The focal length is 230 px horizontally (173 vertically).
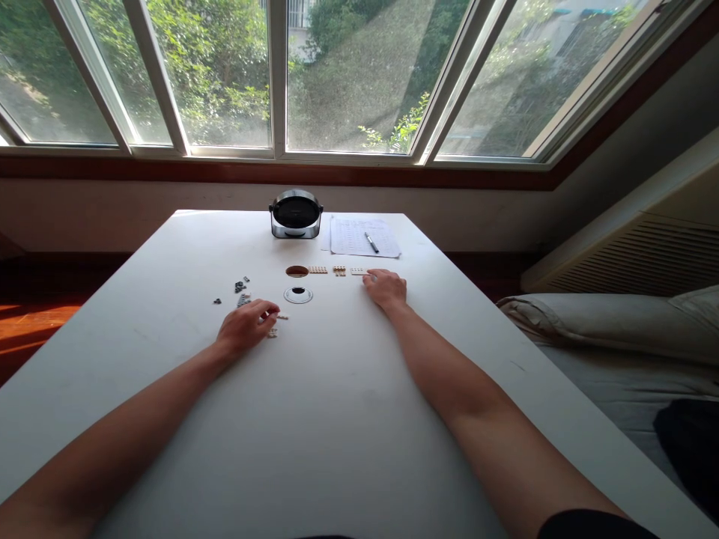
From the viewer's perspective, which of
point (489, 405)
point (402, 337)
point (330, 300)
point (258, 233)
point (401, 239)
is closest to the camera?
point (489, 405)

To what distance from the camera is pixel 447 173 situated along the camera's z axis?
4.974 ft

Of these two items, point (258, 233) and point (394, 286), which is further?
point (258, 233)

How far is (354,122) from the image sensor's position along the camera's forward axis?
1.076 metres

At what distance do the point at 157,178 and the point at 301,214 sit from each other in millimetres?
1269

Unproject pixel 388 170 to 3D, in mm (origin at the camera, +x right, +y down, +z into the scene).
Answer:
(145, -731, 1382)

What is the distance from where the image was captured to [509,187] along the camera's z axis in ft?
6.005

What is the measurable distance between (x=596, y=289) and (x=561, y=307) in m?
1.127

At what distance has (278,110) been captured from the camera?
94.5 centimetres

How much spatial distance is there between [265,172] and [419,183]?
96.5cm

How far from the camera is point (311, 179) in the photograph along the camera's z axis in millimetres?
1457

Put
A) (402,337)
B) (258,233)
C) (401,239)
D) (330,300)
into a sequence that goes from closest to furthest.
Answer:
(402,337) < (330,300) < (258,233) < (401,239)

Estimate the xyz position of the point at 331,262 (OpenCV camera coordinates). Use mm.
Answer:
(-81, -27, 657)

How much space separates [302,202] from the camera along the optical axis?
65.1 centimetres

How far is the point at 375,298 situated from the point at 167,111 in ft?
4.265

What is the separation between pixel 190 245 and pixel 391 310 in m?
0.611

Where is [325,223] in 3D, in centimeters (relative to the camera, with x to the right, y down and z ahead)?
(-12.6, -22.2, 84.9)

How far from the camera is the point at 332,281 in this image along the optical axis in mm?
590

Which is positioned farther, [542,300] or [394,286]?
[542,300]

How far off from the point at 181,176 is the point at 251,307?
1434mm

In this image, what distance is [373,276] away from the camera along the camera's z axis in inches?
22.72

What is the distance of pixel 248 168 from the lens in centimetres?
123.2

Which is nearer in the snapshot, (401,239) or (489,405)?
(489,405)
